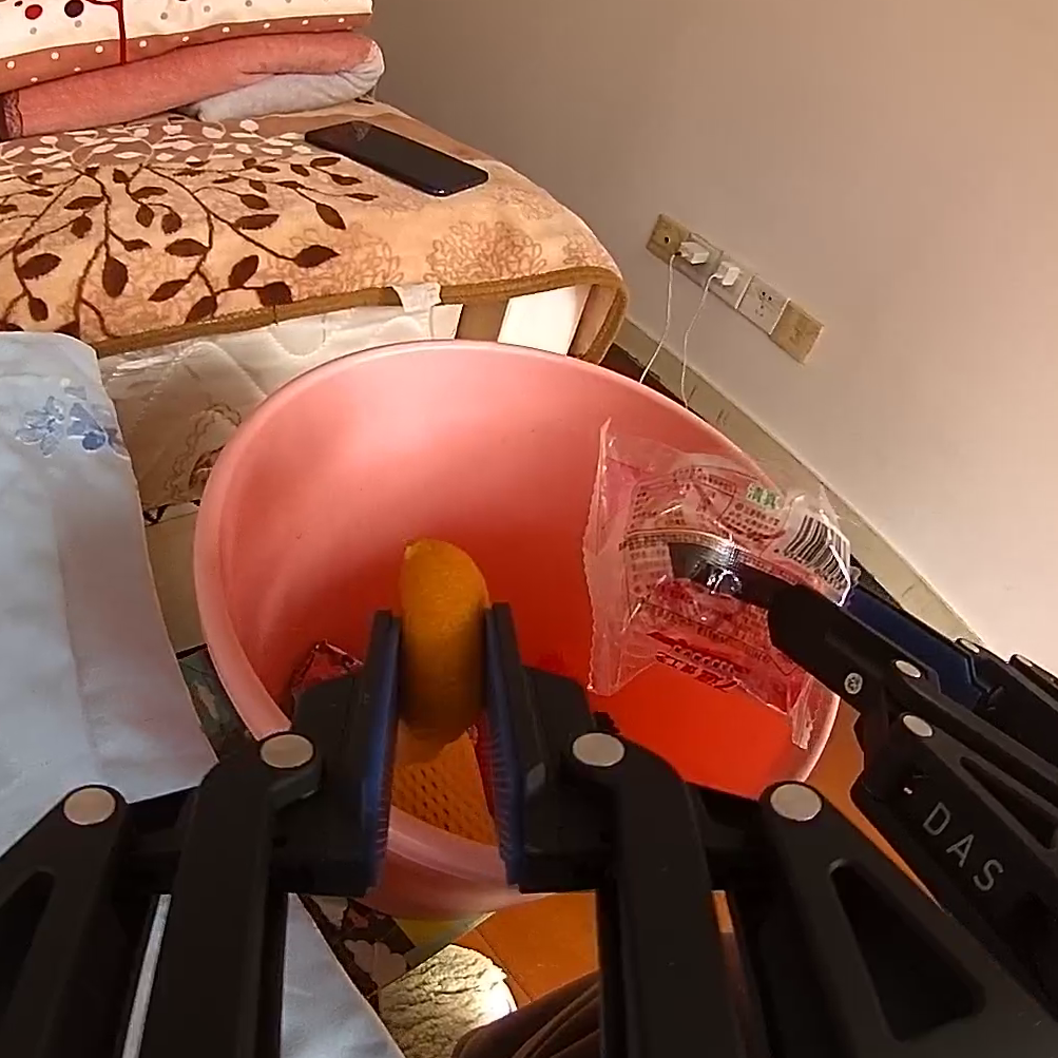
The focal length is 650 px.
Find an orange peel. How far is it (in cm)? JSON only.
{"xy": [444, 641], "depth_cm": 11.1}
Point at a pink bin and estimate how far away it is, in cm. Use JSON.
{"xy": [270, 504], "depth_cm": 23.3}
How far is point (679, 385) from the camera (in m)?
1.32
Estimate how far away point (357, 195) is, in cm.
44.0
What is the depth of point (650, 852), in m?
0.06
